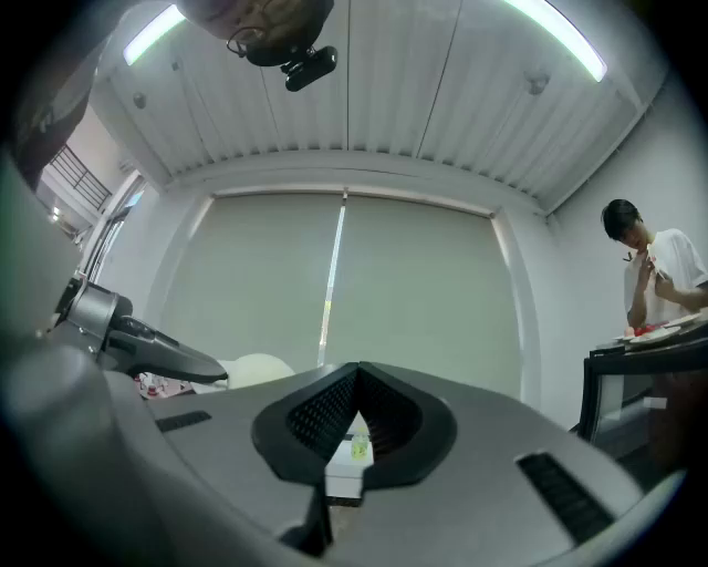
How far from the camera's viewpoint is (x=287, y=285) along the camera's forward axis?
4.116 feet

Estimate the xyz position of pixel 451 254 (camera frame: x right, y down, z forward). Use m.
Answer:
(0.855, -0.237, 1.426)

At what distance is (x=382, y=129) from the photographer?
1262 mm

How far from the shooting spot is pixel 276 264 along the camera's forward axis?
1.321 metres

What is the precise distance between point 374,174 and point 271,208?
1.121 meters

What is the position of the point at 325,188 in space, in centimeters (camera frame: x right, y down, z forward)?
(-35.3, -96.0, 162.7)

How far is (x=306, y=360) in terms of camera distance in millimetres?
1054

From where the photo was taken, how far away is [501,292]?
1281mm

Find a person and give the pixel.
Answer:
[653,267]

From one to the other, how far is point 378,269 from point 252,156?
1.990 meters

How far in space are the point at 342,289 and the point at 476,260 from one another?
1.281 metres

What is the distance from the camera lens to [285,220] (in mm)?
1503

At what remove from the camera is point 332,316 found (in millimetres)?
1176

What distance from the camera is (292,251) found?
4.491 ft

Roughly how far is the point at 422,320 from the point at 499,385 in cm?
86.5

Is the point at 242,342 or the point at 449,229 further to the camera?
the point at 449,229
